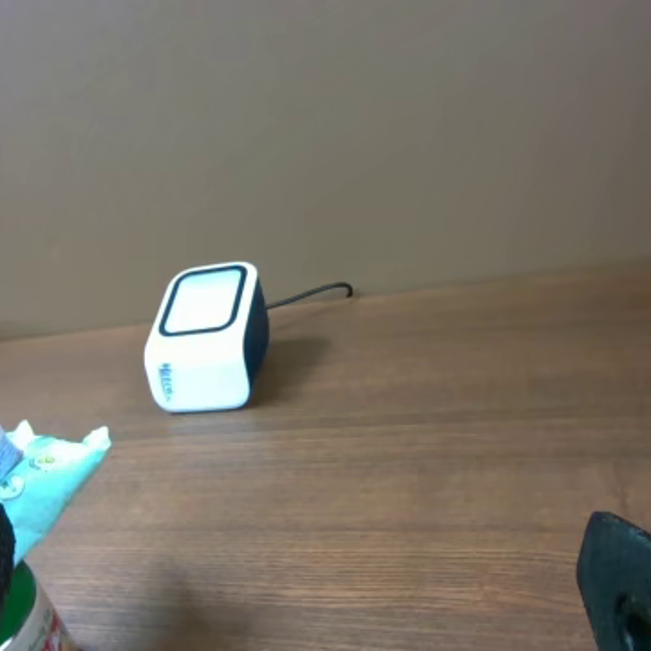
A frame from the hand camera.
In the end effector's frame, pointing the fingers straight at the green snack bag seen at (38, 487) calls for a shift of 11.5 centimeters to the left and 10.2 centimeters down.
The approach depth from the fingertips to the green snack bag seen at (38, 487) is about 13.3 centimeters.
